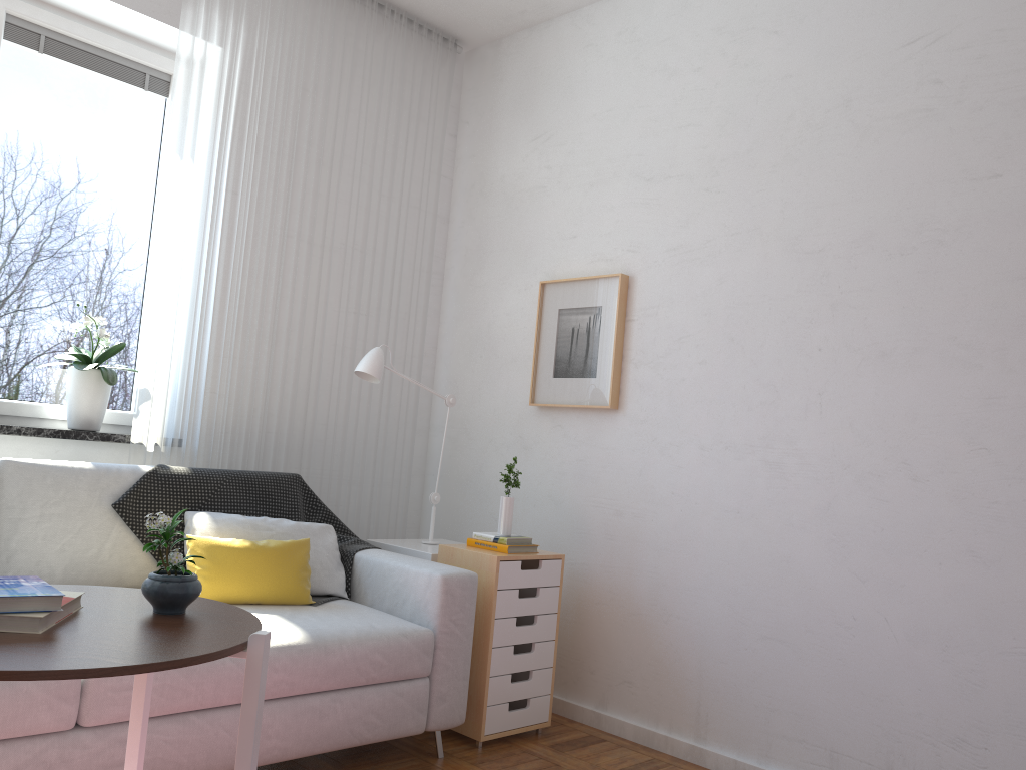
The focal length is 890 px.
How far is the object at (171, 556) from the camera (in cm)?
148.6
